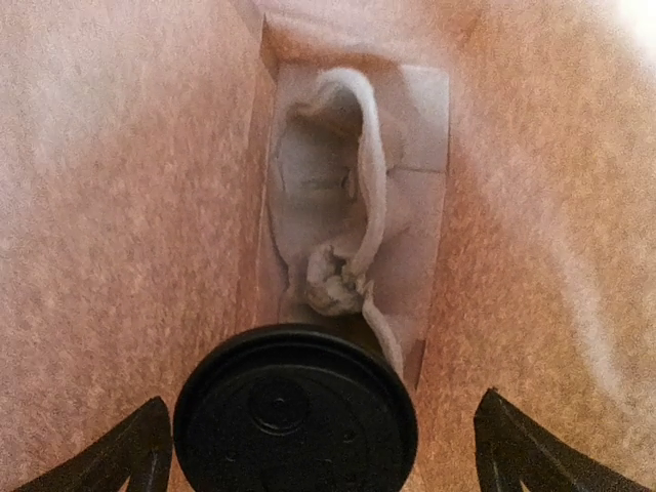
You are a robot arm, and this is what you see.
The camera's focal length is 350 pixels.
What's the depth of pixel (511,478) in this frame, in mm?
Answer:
71 mm
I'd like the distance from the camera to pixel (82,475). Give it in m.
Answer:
0.052 m
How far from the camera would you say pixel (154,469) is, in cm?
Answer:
7.9 cm
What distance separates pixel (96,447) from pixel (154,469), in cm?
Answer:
2.5 cm
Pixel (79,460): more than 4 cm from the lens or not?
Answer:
Yes
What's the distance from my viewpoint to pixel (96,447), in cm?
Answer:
6.1 cm
